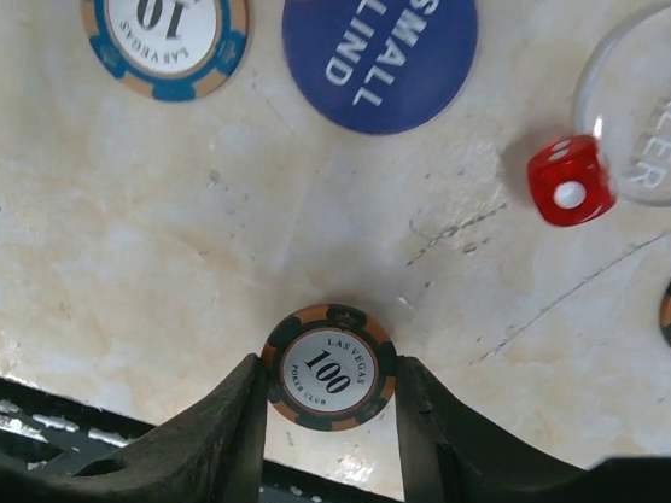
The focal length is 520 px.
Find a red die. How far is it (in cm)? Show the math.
Pixel: (570, 187)
Edges: (555, 142), (582, 223)
Size in the image = sqrt((582 - 555)^2 + (223 - 142)^2) = 85 px
True size ≈ 2.2 cm
Distance from the camera = focal length * true size / size in the image = 520 * 2.2 / 85 = 13.5 cm
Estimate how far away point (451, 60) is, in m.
0.129
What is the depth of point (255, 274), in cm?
15.3
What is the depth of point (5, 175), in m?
0.141
